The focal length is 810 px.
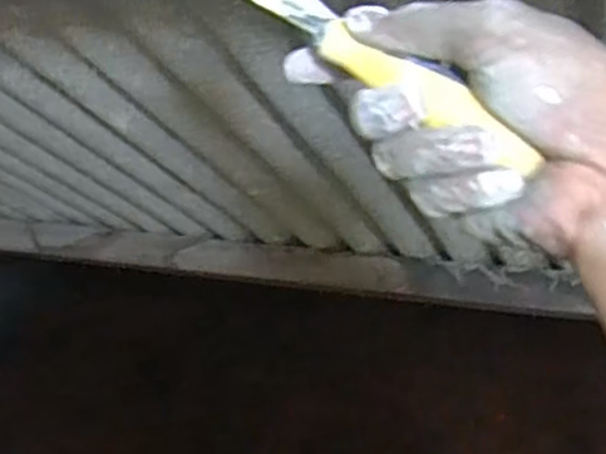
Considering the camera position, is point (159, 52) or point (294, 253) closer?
point (159, 52)

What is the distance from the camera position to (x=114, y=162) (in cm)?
107.5

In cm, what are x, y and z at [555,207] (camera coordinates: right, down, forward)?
(8.8, -0.7, 28.4)

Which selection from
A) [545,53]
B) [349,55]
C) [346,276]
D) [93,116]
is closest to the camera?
[545,53]

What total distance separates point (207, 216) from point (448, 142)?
1.016 metres

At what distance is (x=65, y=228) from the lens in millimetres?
1515

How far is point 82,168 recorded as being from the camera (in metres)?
1.149

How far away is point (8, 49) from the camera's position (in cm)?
78.9

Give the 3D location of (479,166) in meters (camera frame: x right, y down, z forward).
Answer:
(0.061, -0.021, 0.279)

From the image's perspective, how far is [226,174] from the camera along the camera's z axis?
1005mm

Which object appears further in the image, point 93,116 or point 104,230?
point 104,230

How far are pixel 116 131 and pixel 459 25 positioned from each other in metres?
0.717

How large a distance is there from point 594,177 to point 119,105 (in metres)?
0.689

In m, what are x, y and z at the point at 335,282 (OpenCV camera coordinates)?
(0.051, 0.089, 1.283)

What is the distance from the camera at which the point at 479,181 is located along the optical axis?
28.6 centimetres

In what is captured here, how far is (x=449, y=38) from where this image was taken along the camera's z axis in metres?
0.295

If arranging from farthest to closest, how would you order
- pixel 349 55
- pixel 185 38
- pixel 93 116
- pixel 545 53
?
pixel 93 116 > pixel 185 38 > pixel 349 55 > pixel 545 53

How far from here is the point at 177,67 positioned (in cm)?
75.5

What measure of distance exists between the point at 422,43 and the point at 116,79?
0.582 m

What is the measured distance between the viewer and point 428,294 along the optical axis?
118.7cm

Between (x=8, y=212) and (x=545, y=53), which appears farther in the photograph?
(x=8, y=212)

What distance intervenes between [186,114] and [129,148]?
0.570ft

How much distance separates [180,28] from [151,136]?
270 mm
